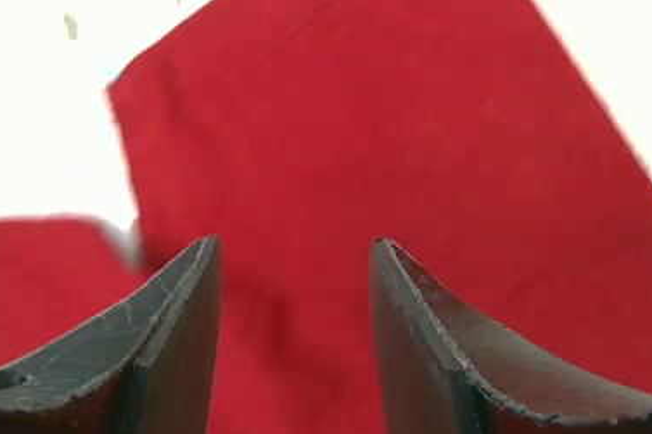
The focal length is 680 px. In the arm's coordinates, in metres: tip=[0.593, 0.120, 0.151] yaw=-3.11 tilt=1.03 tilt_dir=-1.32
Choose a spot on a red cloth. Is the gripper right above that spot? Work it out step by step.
Red cloth: at (379, 87)
Going straight down, the gripper lands at: (407, 255)
Gap right in the image ≈ -0.010 m
Gap up in the image ≈ 0.068 m
Image right, in the arm's axes = (cos(yaw), sin(yaw)) = (cos(-3.11), sin(-3.11)) = (-1.000, -0.032)
Image up, in the arm's axes = (-sin(yaw), cos(yaw)) = (0.032, -1.000)
Move = gap right × image right + gap up × image up = -0.010 × (-1.000, -0.032) + 0.068 × (0.032, -1.000) = (0.012, -0.068) m
Goal = tip + move = (0.593, 0.120) + (0.012, -0.068) = (0.605, 0.052) m
Length of the move = √(0.012² + (-0.068)²) = 0.069 m
Lined up (within 0.02 m)? 0.069 ≥ 0.02, so no
